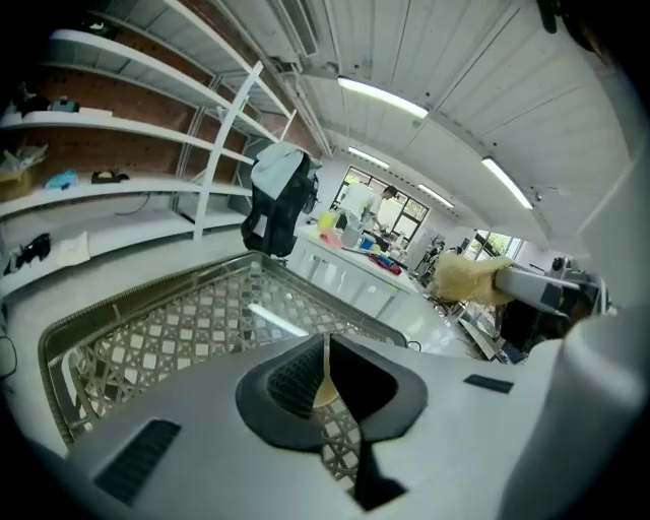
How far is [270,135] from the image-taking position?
1.642m

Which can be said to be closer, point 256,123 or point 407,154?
point 256,123

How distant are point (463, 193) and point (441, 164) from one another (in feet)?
4.063

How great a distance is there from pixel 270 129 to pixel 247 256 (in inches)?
120.80

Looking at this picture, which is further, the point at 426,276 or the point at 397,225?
the point at 397,225

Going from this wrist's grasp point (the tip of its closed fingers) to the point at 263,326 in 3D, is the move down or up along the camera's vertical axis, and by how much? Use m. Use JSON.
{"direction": "down", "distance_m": 0.093}

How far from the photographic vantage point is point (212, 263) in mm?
365

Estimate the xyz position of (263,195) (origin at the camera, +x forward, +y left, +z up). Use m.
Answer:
(1.002, 0.447, 0.460)

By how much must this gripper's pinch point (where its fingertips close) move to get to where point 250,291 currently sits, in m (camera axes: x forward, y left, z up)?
(0.266, 0.209, -0.032)

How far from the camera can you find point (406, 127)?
6.915 feet

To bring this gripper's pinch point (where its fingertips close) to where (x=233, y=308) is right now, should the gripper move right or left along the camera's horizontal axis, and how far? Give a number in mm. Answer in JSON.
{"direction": "left", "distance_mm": 218}

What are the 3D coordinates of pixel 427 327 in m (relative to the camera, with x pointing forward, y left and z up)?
(2.212, -1.715, -1.156)

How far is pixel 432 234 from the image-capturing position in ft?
15.633

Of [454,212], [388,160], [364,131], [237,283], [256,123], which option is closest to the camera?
[237,283]

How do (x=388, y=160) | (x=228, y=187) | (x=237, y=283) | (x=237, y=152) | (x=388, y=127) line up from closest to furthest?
(x=237, y=283), (x=228, y=187), (x=237, y=152), (x=388, y=127), (x=388, y=160)

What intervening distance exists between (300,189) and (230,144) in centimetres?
188.7

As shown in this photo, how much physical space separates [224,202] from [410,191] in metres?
5.448

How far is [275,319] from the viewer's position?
1.120ft

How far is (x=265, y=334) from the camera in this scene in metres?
0.290

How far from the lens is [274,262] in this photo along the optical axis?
1.740 ft

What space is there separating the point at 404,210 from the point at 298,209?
5.131 metres

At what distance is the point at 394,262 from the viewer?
0.701 m

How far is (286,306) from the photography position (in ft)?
1.307

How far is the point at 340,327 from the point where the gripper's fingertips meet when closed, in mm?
337

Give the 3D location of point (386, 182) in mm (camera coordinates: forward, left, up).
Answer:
(4719, -2055, 2657)

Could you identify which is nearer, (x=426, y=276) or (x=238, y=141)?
(x=238, y=141)

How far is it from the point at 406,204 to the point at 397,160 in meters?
1.967
